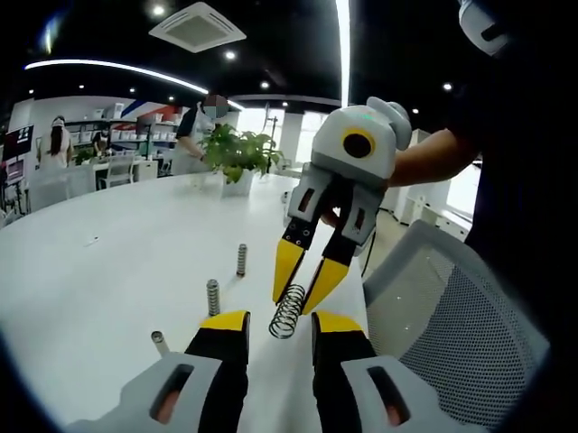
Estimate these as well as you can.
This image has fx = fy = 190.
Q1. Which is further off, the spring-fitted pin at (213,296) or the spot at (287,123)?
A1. The spot at (287,123).

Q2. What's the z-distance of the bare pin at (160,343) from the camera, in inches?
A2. 4.4 inches.

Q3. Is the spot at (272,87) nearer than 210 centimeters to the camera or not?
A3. No.

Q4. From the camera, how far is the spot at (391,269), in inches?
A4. 12.2 inches.

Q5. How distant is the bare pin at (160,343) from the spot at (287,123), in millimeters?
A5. 5716 millimeters.

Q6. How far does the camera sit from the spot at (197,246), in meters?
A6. 0.375 meters.

